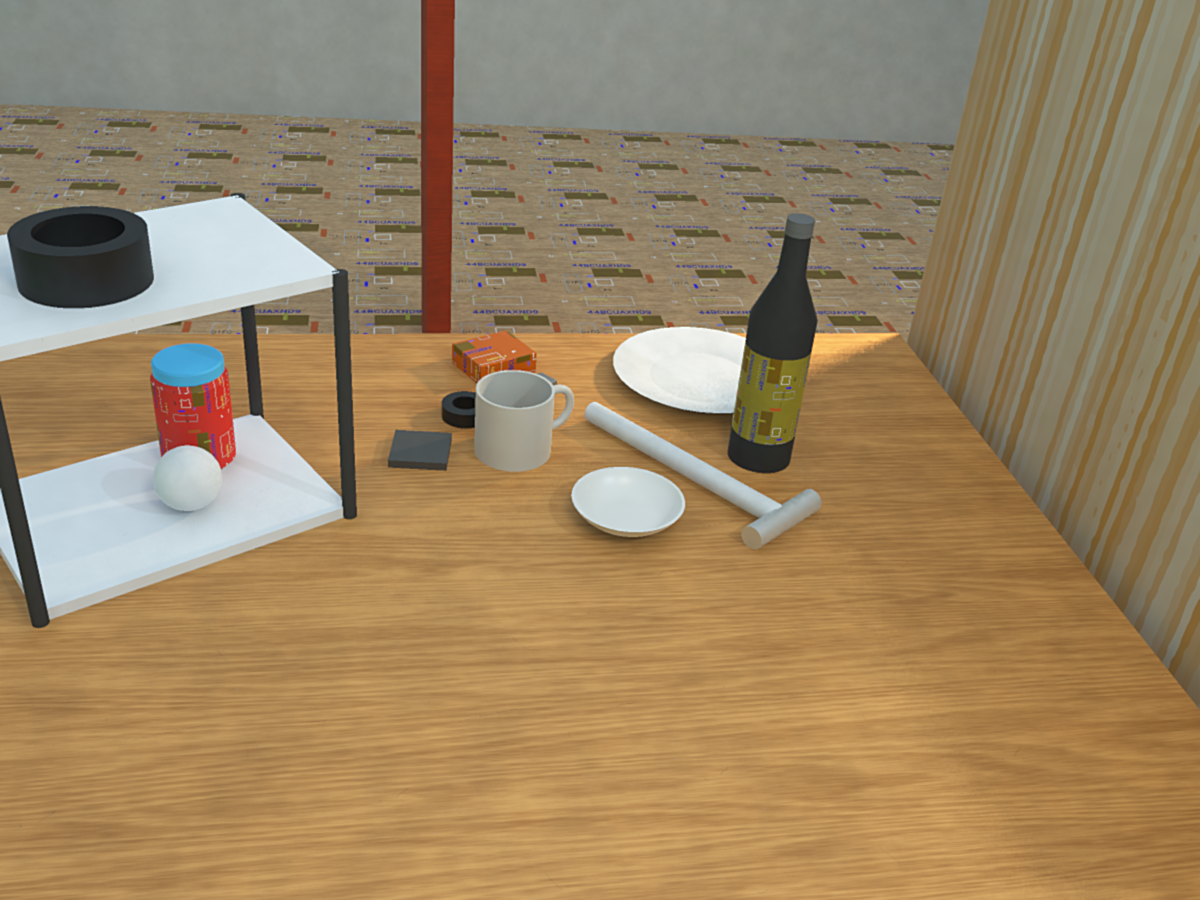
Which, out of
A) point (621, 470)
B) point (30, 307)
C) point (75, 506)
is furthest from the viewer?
point (621, 470)

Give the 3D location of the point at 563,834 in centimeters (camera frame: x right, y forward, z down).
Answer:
(-2.9, 92.5, 30.0)

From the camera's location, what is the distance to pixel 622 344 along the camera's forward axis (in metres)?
1.60

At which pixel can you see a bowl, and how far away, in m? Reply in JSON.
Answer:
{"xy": [628, 501], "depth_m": 1.312}

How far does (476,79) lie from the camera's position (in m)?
4.58

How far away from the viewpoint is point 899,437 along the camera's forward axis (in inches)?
58.49

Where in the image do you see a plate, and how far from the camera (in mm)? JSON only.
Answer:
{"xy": [683, 367], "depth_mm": 1590}

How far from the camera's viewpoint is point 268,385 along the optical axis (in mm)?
1471

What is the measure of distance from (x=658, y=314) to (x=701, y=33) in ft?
5.79

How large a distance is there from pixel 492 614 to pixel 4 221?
3.02m

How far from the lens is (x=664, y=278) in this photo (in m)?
3.55

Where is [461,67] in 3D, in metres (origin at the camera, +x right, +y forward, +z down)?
(-0.531, 4.545, -1.468)

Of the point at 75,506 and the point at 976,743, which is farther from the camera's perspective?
the point at 75,506

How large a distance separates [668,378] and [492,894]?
82.3 cm

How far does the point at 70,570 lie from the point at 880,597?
79.5cm

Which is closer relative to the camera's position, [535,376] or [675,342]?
[535,376]

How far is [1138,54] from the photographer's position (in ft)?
3.98

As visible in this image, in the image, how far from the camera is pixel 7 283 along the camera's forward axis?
1034mm

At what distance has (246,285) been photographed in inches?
42.05
